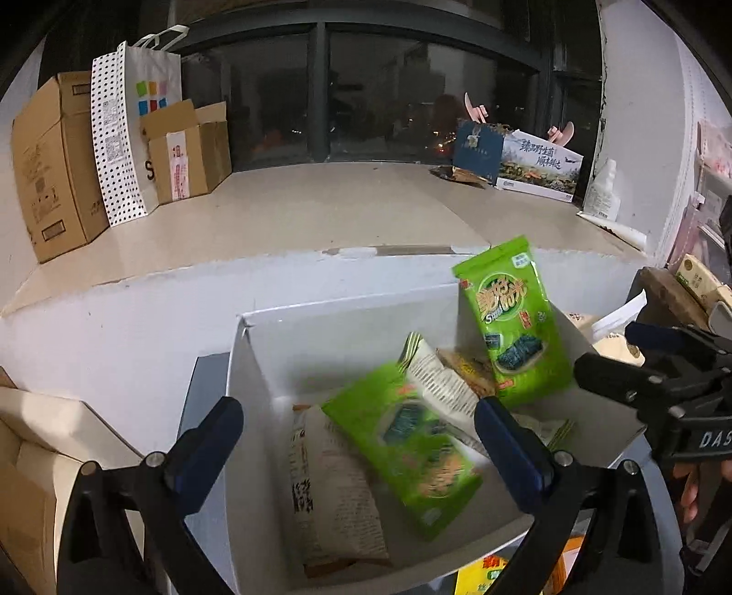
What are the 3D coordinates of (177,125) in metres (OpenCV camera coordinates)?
(-0.358, -0.374, 0.362)

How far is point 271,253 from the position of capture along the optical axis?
0.895 ft

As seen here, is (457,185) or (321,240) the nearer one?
(321,240)

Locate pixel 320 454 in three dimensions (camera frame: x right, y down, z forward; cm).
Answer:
(-3.2, 10.8, 20.2)

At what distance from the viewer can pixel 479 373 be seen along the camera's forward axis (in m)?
0.27

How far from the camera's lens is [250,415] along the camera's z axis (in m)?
0.19

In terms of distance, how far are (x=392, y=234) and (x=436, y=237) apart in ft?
0.17

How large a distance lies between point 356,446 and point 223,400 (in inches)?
5.40

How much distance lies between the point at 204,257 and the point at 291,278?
104mm

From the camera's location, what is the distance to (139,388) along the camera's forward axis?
0.35 metres

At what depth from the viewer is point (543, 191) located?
569 millimetres

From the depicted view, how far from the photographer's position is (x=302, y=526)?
16.5 cm

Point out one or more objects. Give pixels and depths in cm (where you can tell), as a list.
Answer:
- dotted paper bag (133,123)
- pale printed packet (330,485): 18.3 cm
- window ledge (320,206)
- white open box (256,366): 23.9 cm

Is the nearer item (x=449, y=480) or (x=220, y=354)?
(x=449, y=480)

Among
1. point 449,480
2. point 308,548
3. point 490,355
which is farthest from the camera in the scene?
point 490,355

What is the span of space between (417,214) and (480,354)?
20.8 cm

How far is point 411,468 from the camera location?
188 millimetres

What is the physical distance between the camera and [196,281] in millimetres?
264
